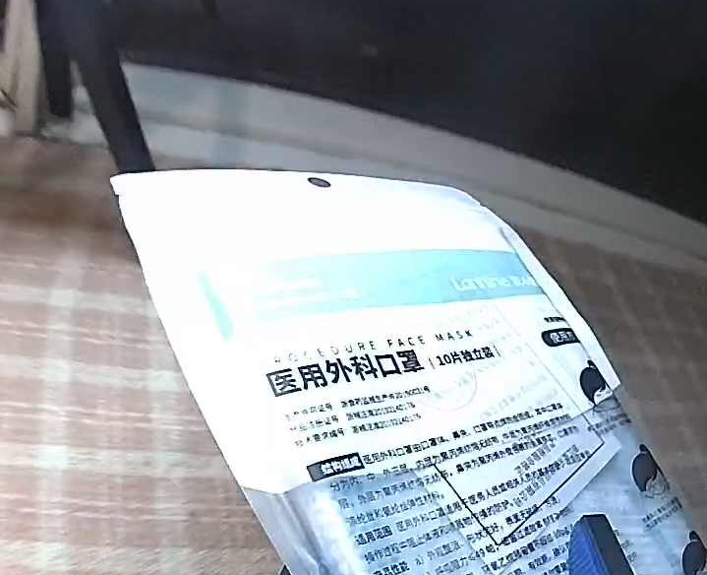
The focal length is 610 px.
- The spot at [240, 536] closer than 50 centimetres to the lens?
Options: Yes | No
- Yes
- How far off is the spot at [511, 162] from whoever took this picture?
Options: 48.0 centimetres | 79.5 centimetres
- 48.0 centimetres
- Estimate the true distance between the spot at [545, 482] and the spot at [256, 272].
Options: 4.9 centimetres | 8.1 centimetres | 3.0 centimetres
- 8.1 centimetres
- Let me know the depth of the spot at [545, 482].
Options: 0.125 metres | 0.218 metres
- 0.125 metres
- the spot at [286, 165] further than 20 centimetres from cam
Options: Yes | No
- Yes
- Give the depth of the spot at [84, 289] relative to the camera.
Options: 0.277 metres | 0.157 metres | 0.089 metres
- 0.277 metres
